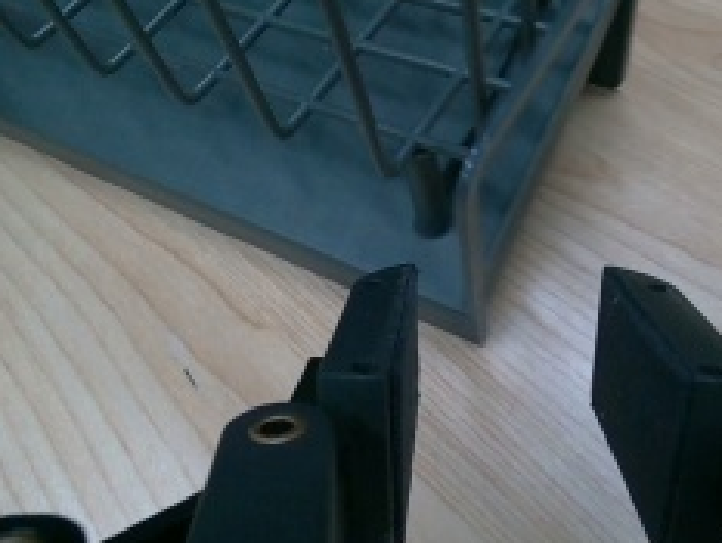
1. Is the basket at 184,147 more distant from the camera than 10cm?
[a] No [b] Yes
b
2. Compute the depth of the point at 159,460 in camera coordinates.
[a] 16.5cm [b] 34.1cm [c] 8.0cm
a
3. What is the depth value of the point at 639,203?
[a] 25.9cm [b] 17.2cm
b
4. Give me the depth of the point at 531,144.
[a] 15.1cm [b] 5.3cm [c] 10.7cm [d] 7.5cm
a
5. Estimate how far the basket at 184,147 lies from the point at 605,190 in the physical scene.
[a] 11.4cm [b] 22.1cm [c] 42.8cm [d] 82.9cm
a
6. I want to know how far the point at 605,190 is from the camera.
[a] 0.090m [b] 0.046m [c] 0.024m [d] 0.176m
d
